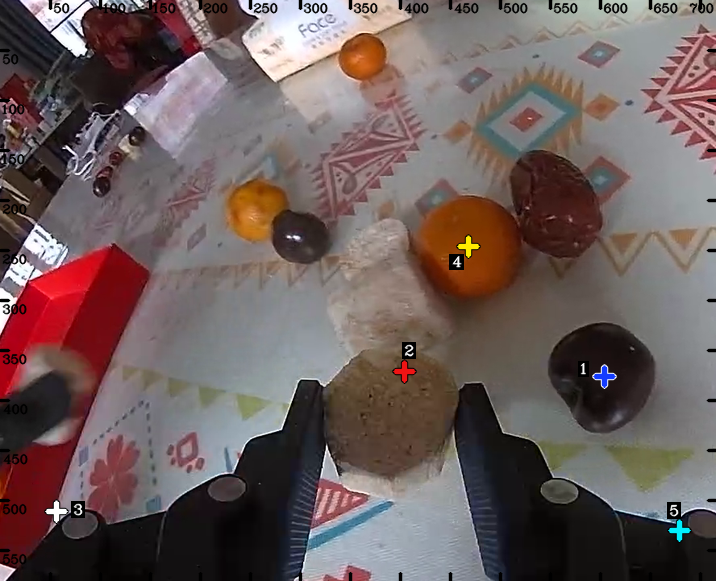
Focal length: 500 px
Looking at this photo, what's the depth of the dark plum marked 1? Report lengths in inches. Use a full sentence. By my estimate, the dark plum marked 1 is 4.1 inches from the camera.
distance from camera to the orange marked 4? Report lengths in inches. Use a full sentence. In this image, the depth of the orange marked 4 is roughly 5.9 inches.
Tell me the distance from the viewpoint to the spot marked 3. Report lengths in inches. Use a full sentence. From the viewpoint of this photo, the spot marked 3 is 9.8 inches away.
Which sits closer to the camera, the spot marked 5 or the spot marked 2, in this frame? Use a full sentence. Between the spot marked 2 and the spot marked 5, the nearer to the camera turns out to be the spot marked 5.
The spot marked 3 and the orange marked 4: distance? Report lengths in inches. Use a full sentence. The real-world distance between the spot marked 3 and the orange marked 4 is approximately 11.4 inches.
